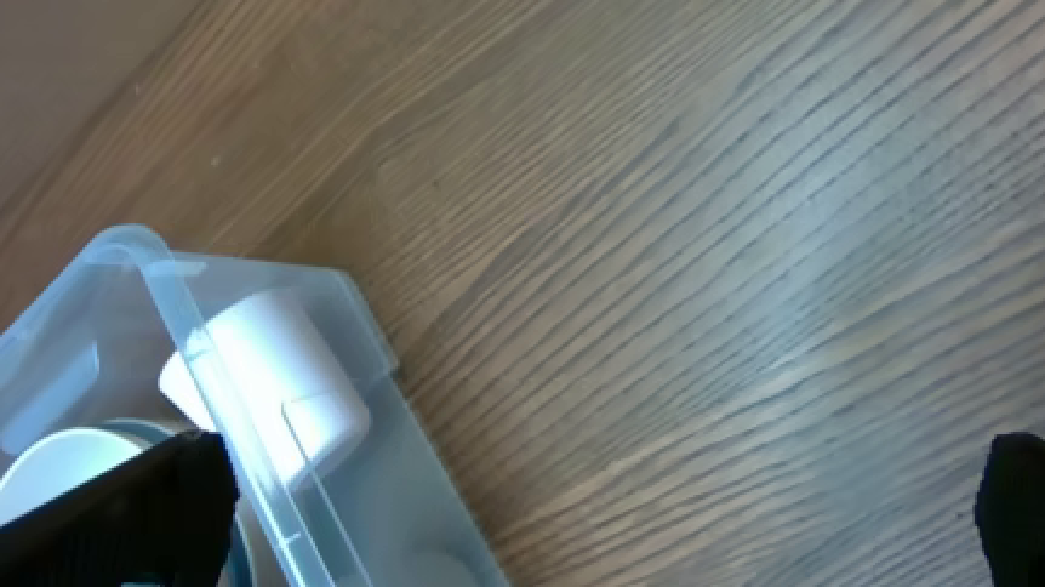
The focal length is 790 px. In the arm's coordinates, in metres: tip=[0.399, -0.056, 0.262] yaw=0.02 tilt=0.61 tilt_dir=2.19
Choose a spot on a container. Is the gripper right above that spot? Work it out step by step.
Container: pixel (64, 374)
Where the gripper would land: (823, 308)
Offset right in the image ≈ -0.353 m
Offset up in the image ≈ -0.040 m
Image right, in the arm's axes = (cos(yaw), sin(yaw)) = (cos(0.02), sin(0.02)) = (1.000, 0.020)
Image up, in the arm's axes = (-sin(yaw), cos(yaw)) = (-0.020, 1.000)
Move = offset right × image right + offset up × image up = -0.353 × (1.000, 0.020) + (-0.040) × (-0.020, 1.000) = (-0.352, -0.047) m
Goal = tip + move = (0.399, -0.056) + (-0.352, -0.047) = (0.047, -0.103) m
Distance to move = √((-0.352)² + (-0.047)²) = 0.355 m
Lined up (within 0.02 m)? 0.355 ≥ 0.02, so no
